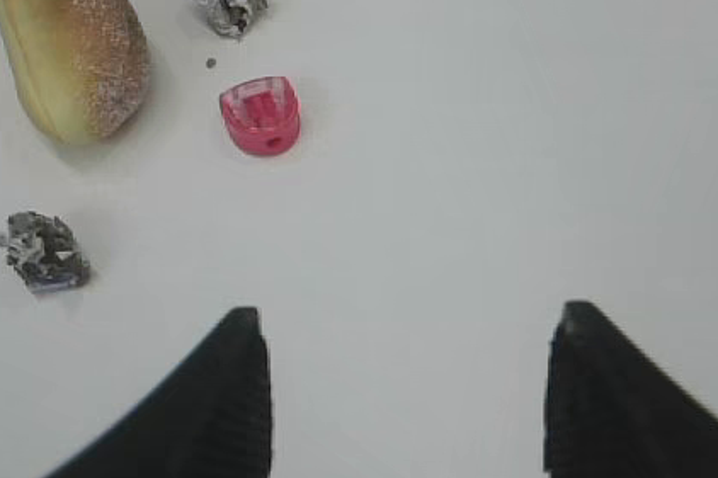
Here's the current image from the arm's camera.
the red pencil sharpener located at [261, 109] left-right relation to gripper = left
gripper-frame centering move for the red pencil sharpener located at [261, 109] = left 6.5 cm, down 7.6 cm
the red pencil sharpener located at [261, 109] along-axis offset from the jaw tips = 28.1 cm
